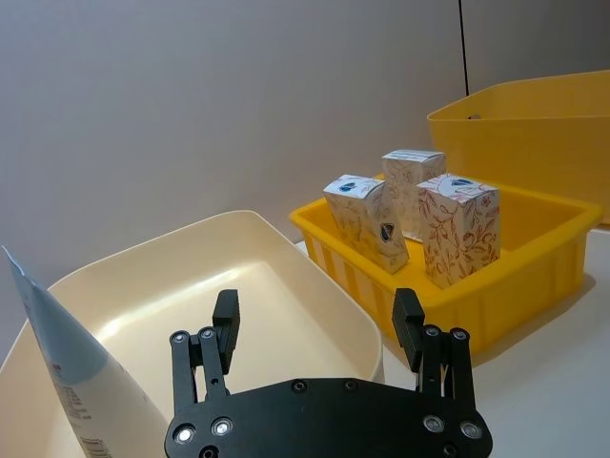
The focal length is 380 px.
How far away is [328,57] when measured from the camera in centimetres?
47.1

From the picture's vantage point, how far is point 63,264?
425mm

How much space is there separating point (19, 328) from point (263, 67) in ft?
1.355

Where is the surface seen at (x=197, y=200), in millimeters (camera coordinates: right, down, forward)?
(-131, -37, 462)

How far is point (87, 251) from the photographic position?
43.0cm

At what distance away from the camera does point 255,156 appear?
474 mm

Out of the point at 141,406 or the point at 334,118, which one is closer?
the point at 141,406

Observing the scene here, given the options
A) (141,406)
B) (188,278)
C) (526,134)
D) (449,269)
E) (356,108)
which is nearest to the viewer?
(141,406)

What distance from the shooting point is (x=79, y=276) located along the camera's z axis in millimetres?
423

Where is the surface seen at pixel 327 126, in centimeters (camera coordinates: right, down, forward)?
(3.1, -13.9, 49.9)

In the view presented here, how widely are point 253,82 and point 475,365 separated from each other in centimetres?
37.3

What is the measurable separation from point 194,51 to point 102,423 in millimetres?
366

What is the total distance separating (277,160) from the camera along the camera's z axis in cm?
48.7

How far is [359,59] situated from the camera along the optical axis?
488mm

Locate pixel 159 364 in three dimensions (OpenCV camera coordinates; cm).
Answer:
(-14.1, 13.0, 36.5)

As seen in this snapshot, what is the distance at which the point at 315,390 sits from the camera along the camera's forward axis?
0.129 meters

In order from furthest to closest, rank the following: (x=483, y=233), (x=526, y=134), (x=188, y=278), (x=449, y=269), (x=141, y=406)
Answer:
(x=188, y=278) > (x=526, y=134) > (x=449, y=269) > (x=483, y=233) > (x=141, y=406)

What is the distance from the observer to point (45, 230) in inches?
16.03

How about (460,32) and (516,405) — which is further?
(460,32)

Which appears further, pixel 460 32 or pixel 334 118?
pixel 460 32

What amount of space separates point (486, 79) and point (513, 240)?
332 millimetres

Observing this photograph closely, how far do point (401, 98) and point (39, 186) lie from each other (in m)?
0.462

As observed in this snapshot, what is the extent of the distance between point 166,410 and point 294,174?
12.30 inches
